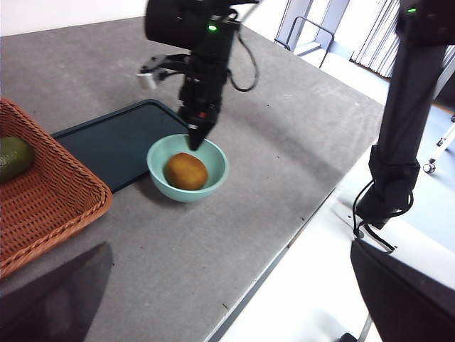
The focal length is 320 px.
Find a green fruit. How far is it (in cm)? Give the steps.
Pixel: (16, 152)
Edge pixels: (17, 137), (17, 174)
Span in pixels = 174 - 137 = 37 px
Physical span ≈ 5.3 cm
Depth = focal length · physical span / span in pixels = 320 · 5.3 / 37 = 45.8 cm
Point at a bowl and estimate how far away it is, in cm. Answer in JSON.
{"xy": [171, 145], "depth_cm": 54.9}
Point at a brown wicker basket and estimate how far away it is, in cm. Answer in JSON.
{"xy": [50, 202], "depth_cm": 46.0}
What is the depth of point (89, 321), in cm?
10.7
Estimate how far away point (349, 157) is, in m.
0.760
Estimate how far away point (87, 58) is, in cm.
77.3
